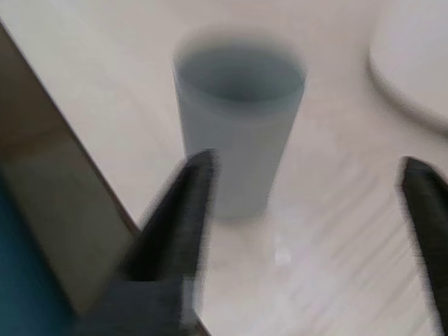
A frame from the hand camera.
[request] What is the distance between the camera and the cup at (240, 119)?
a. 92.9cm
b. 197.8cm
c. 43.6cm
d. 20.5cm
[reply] d.
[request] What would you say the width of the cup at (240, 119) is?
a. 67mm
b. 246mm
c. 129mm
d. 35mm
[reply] a.
